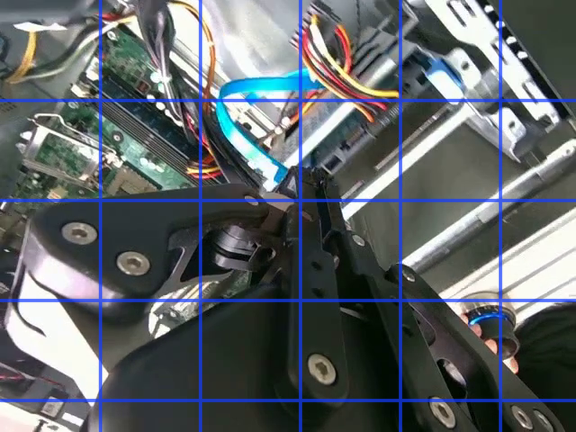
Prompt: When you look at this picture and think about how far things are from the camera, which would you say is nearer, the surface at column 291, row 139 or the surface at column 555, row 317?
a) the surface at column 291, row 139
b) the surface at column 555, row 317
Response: a)

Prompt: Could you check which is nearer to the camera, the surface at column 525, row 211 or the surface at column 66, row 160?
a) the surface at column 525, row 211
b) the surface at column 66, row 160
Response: a)

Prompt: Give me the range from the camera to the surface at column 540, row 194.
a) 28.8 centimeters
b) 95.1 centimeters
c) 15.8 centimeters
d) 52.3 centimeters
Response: c)

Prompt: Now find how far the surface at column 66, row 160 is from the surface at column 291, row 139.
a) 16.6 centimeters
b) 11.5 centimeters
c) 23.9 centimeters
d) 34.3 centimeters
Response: c)

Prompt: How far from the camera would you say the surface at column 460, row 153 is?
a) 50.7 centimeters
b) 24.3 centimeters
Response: b)

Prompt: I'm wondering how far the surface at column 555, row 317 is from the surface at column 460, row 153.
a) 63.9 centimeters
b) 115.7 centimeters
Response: a)

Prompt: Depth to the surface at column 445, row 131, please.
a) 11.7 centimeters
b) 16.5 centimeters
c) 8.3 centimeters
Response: b)

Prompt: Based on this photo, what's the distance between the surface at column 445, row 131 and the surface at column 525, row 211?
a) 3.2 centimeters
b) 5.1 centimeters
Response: b)

